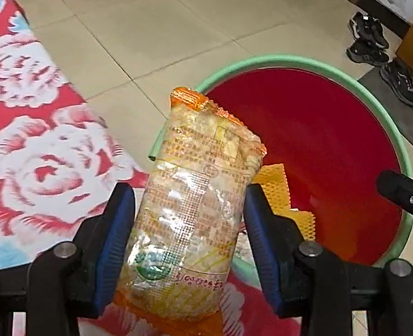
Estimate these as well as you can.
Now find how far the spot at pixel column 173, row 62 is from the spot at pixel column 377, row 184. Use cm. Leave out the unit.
100.5
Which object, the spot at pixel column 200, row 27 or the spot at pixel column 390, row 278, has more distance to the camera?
spot at pixel column 200, row 27
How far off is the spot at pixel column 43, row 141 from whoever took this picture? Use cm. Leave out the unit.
18.4
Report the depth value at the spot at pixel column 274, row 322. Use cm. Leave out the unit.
15.2
